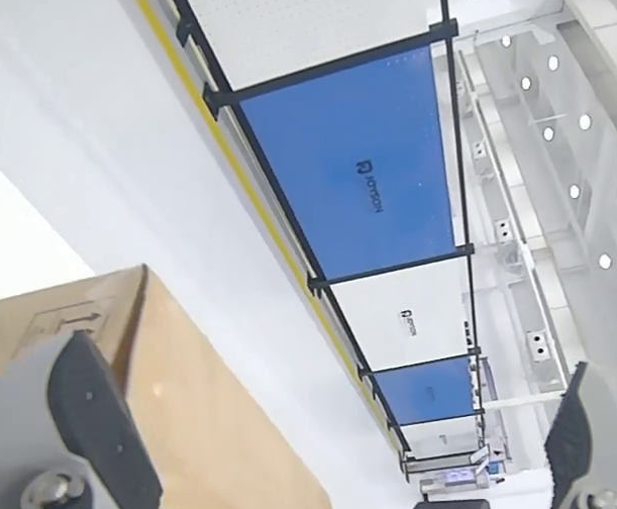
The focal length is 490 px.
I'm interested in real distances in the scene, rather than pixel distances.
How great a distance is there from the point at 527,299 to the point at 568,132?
257.7 centimetres

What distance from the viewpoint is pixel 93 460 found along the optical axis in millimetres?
84

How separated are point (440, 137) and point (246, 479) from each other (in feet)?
8.068

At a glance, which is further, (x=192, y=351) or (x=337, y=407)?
(x=337, y=407)

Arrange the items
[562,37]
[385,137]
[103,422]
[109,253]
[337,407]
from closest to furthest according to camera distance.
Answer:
[103,422] → [109,253] → [385,137] → [337,407] → [562,37]

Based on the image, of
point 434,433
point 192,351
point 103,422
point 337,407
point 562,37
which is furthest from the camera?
point 562,37

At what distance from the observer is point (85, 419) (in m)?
0.091

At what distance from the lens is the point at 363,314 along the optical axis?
354.3 centimetres

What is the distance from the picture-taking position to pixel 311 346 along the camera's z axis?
306.2cm

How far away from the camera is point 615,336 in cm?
639.8

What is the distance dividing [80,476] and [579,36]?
844.7cm

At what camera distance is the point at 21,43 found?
1380 millimetres

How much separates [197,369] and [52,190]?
4.113 feet

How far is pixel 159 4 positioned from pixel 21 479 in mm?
2394

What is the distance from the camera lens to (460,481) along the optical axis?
541.0 cm

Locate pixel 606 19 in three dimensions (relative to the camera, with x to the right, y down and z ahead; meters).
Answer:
(3.789, -3.007, 6.367)

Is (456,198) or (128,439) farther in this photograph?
(456,198)

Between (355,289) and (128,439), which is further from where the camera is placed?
(355,289)

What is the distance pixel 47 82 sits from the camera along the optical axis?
1.436 meters

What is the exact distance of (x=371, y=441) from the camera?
12.980 feet

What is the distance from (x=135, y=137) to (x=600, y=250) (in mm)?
6990

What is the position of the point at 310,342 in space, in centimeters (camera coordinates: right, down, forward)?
(1.7, 55.9, 304.0)

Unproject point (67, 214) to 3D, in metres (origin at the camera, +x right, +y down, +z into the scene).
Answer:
(-0.655, -0.107, 1.367)
